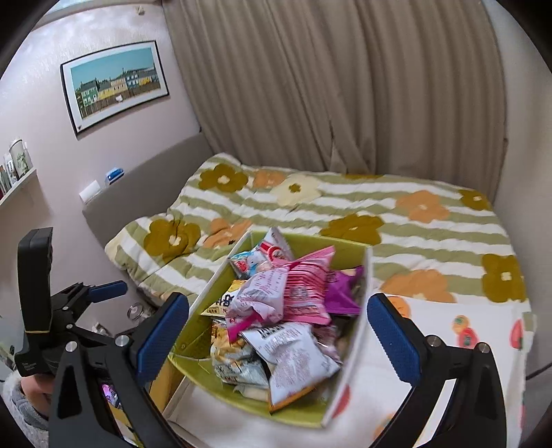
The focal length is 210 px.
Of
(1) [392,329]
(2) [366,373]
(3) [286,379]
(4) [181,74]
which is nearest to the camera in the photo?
(1) [392,329]

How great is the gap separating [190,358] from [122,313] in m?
1.112

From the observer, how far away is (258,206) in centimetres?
110.6

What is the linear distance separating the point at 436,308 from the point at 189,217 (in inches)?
42.14

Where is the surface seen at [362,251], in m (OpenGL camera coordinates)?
(0.157, -0.029, -0.365)

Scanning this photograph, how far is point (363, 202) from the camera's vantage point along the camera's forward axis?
3.181ft

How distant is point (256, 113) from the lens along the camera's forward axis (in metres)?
1.283

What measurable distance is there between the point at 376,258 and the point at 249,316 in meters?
0.582

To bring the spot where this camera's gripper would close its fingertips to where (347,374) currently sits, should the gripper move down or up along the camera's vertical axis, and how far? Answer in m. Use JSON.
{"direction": "down", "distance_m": 0.129}

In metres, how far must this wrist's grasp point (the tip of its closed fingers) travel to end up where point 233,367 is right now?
0.190

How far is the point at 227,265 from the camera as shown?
39.1 centimetres

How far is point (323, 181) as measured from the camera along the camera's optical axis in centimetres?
115.0

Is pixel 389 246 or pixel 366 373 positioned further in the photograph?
pixel 389 246

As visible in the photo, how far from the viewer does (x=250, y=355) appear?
0.866 feet

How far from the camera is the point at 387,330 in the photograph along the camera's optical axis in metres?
0.088

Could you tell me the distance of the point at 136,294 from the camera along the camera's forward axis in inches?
43.71

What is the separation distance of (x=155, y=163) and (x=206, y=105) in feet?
1.969

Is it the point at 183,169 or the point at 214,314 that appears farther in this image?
the point at 183,169

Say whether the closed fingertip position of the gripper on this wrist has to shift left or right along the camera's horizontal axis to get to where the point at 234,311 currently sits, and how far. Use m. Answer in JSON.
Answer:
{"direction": "left", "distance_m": 0.053}

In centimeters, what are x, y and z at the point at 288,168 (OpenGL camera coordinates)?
(9.3, 49.7, -151.4)

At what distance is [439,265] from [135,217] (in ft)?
4.779

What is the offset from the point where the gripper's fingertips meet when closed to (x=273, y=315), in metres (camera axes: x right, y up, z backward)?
(-0.005, -0.059, -0.114)

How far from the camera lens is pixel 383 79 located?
2.698ft

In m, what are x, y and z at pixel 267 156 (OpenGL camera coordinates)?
(-0.063, 0.593, -1.505)

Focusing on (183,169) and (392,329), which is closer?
(392,329)

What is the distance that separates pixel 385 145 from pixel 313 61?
26.00 inches

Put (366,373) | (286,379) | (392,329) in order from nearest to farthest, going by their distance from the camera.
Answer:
(392,329), (286,379), (366,373)
